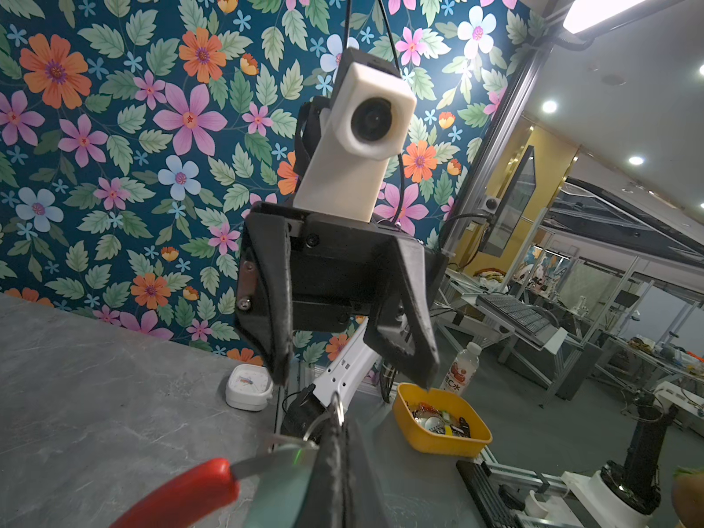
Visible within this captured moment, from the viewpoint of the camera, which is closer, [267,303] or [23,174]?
[267,303]

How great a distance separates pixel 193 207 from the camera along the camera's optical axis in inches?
26.45

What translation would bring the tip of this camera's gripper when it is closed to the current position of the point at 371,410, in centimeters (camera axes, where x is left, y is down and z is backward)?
(-5.0, 29.2, -64.4)

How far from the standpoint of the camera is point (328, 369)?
1.672 ft

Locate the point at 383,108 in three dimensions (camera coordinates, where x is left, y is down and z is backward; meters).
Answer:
(-0.015, -0.073, -0.148)

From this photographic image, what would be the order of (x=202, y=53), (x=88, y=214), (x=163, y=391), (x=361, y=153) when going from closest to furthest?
1. (x=361, y=153)
2. (x=163, y=391)
3. (x=202, y=53)
4. (x=88, y=214)

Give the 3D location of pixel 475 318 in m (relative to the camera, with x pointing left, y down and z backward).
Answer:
(-0.335, 0.140, -0.812)

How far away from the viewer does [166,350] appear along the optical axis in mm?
649

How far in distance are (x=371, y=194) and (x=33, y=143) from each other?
0.793 metres

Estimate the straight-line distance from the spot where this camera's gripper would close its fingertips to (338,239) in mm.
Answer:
105

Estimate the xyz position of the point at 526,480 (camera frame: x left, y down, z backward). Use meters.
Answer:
(-0.420, 0.489, -0.716)

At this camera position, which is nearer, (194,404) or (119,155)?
(194,404)

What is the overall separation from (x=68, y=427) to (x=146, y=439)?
0.107m

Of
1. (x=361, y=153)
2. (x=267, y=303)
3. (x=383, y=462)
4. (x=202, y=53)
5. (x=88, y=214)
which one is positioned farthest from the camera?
(x=88, y=214)

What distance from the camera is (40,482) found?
0.360m

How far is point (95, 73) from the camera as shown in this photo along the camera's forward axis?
575 mm

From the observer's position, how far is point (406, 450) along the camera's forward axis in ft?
2.185

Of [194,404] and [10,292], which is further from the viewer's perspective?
[10,292]

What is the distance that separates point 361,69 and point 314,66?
58.2cm

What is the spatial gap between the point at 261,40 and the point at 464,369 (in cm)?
93.7

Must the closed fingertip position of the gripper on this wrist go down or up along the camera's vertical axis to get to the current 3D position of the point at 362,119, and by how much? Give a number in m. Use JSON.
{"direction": "up", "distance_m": 0.120}

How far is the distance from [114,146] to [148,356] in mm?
421

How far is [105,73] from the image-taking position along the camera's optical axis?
578mm

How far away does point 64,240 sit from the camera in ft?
2.125

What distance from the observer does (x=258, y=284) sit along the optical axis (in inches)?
6.38

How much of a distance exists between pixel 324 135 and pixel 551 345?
0.651 meters

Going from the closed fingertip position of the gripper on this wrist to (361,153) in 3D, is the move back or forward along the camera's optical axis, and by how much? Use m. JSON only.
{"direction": "forward", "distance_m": 0.068}
